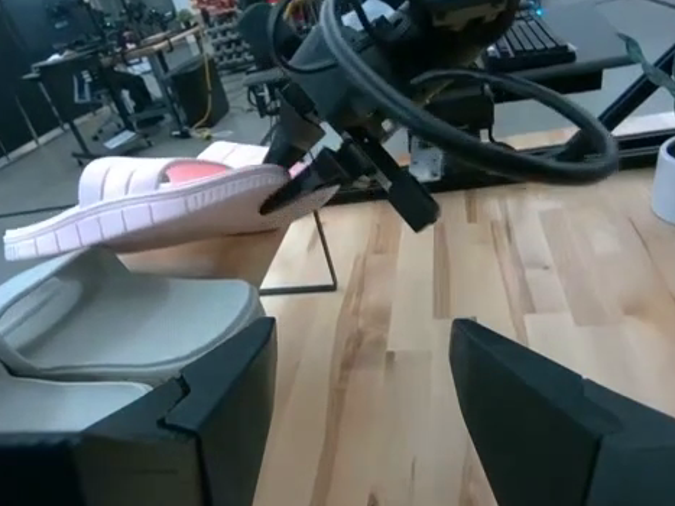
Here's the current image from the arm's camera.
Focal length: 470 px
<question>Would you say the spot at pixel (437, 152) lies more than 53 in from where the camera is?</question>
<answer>no</answer>
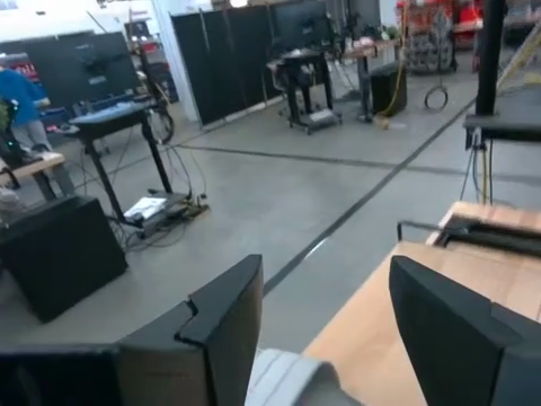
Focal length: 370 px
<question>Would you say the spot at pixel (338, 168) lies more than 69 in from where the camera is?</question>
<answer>yes</answer>
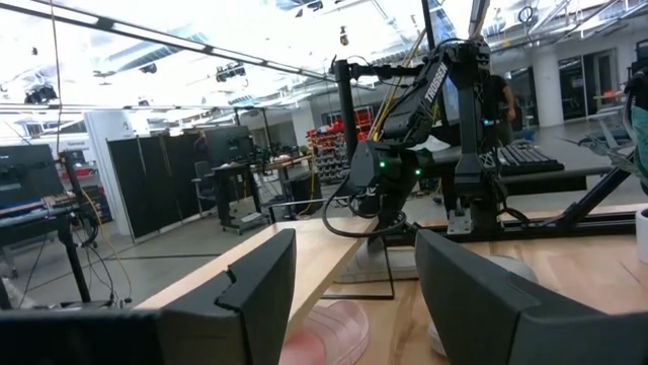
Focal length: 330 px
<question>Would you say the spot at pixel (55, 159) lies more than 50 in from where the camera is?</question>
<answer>yes</answer>
